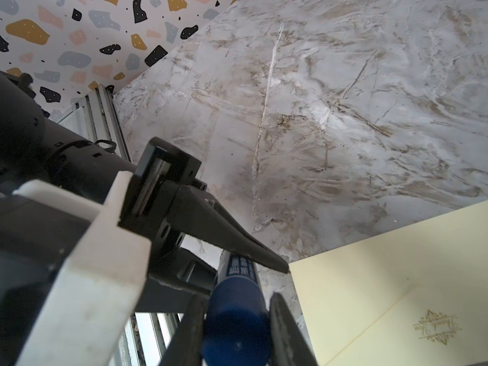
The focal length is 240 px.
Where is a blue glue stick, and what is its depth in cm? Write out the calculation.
Location: (235, 336)
Opposite edges: (207, 312), (269, 324)
Span in pixels = √((269 − 207)² + (324 − 312)²) = 63 px
Actual span ≈ 2.1 cm
Depth = focal length × actual span / span in pixels = 240 × 2.1 / 63 = 8.0 cm
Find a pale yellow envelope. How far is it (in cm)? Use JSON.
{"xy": [422, 291], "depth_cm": 22.9}
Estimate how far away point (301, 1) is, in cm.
46.4
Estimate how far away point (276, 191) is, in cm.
32.2
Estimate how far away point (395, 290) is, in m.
0.236
